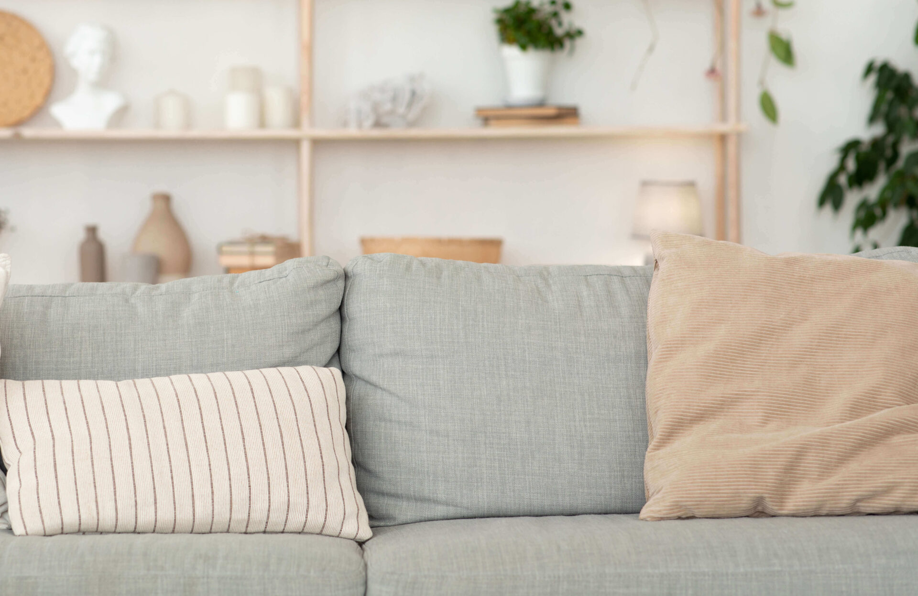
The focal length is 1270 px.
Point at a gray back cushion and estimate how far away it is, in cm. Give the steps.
Pixel: (495, 386)
Opposite edges: (344, 370), (643, 403)
Size in the image = √((643 − 344)² + (403 − 370)²) = 301 px
True size ≈ 46.6 cm
Distance from the camera = focal length × true size / size in the image = 1270 × 46.6 / 301 = 196.6 cm
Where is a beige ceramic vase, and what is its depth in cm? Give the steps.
Pixel: (164, 241)
Opposite edges: (153, 195), (175, 278)
Size in the image = √((175 − 153)² + (278 − 195)²) = 86 px
True size ≈ 20.7 cm
Distance from the camera = focal length × true size / size in the image = 1270 × 20.7 / 86 = 305.7 cm
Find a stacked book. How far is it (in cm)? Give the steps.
Pixel: (530, 116)
Opposite edges: (475, 115), (579, 116)
Size in the image = √((579 − 475)² + (116 − 115)²) = 104 px
True size ≈ 24.7 cm
Distance from the camera = focal length × true size / size in the image = 1270 × 24.7 / 104 = 301.6 cm
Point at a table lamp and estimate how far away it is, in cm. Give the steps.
Pixel: (666, 210)
Opposite edges: (631, 228), (698, 198)
Size in the image = √((698 − 631)² + (228 − 198)²) = 73 px
True size ≈ 17.2 cm
Distance from the camera = focal length × true size / size in the image = 1270 × 17.2 / 73 = 299.2 cm
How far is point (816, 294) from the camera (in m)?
1.948
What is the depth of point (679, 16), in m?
3.151
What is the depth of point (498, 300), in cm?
200.2
